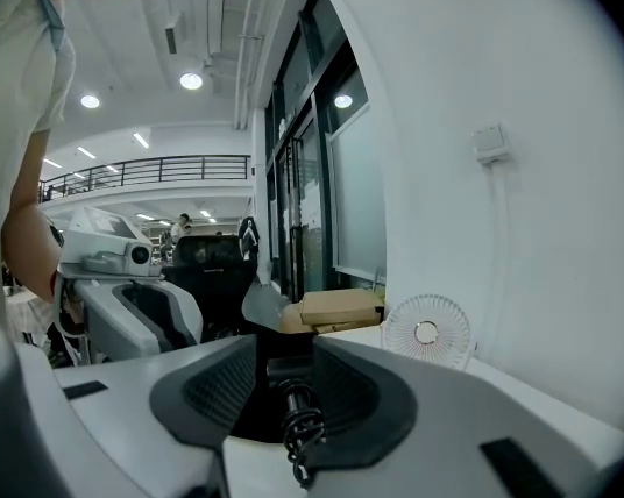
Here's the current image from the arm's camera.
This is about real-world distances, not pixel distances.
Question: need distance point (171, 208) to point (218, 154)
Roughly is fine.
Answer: Looks like 2.1 metres.

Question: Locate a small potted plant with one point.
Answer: This photo doesn't show any small potted plant.

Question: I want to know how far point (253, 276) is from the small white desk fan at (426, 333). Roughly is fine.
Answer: approx 0.9 metres

